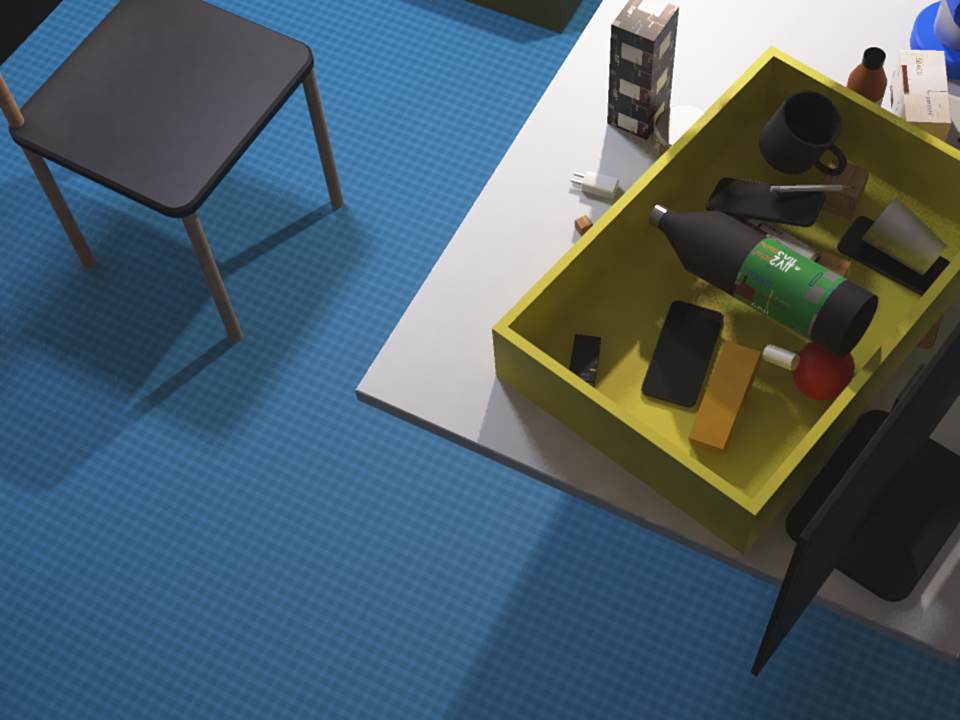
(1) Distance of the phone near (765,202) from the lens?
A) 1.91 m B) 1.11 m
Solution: A
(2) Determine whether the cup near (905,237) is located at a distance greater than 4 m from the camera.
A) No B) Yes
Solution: A
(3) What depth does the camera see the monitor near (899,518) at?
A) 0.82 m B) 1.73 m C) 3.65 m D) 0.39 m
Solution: B
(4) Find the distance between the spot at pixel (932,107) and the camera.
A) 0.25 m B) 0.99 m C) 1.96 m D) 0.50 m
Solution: C
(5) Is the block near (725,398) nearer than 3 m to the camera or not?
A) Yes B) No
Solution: A
